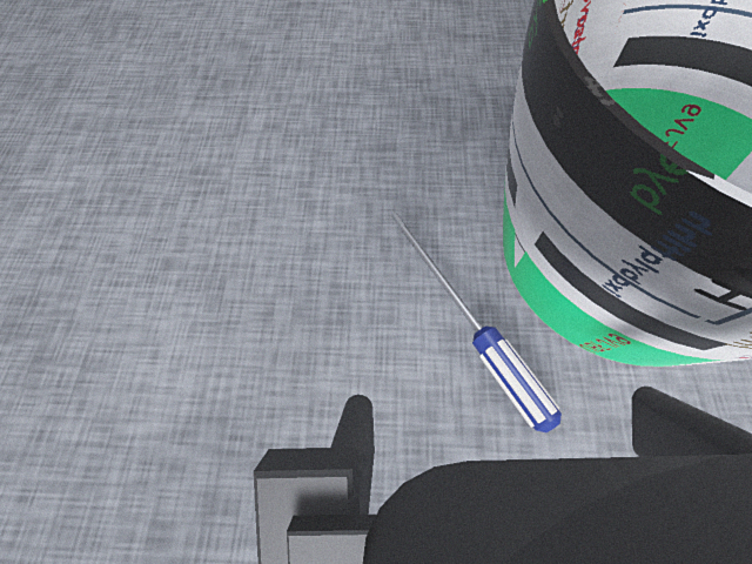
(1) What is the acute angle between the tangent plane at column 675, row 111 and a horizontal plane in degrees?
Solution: About 79°
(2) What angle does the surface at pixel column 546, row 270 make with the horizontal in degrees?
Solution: About 79°
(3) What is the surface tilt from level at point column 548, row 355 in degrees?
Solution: About 0°
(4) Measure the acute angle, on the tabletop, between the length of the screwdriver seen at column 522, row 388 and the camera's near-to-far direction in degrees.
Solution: About 28°
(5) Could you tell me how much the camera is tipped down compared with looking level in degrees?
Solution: About 64°
